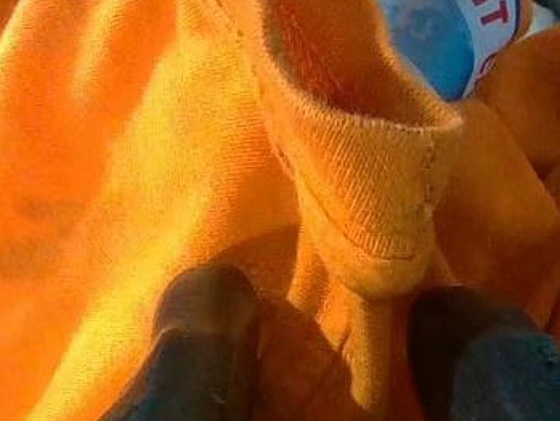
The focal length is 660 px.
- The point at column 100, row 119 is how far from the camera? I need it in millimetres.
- The depth is 121 millimetres.
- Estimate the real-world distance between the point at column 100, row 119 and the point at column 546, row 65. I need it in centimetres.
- 10.7 centimetres or so.
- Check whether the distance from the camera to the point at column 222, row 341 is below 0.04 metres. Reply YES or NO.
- NO
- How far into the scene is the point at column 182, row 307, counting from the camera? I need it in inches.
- It's 3.4 inches away.
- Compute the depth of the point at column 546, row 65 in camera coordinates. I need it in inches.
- Roughly 6.3 inches.
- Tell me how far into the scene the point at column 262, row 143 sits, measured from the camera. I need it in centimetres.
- The depth is 10.2 centimetres.
